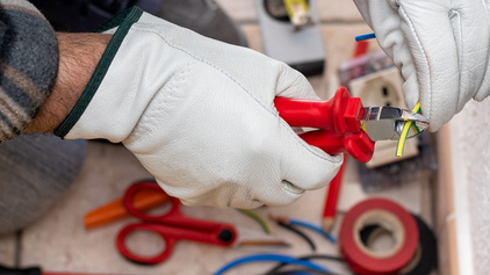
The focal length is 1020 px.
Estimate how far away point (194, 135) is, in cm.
64.8
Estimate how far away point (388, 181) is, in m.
0.875
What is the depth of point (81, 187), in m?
0.915
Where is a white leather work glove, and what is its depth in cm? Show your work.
Position in the image: (200, 115)
Endpoints: (98, 64), (330, 180)
Apparent size = sqrt((330 - 98)^2 + (180 - 64)^2) = 259 px
Physical size ≈ 16.5 cm
Distance = focal length * physical size / apparent size = 1020 * 16.5 / 259 = 65.0 cm
